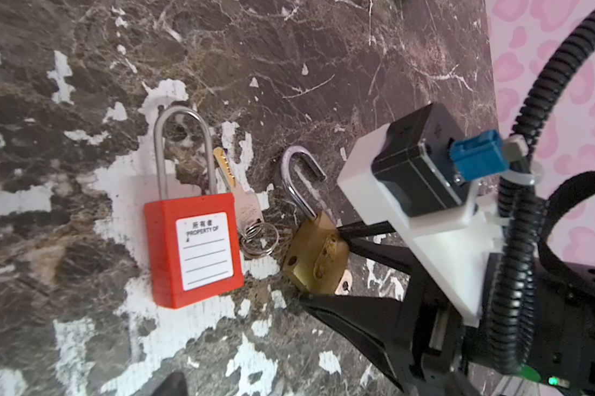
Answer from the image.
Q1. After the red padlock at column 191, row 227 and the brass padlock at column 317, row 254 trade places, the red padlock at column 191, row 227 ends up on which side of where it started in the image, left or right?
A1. right

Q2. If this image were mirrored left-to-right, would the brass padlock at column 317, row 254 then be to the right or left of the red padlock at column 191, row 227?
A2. left

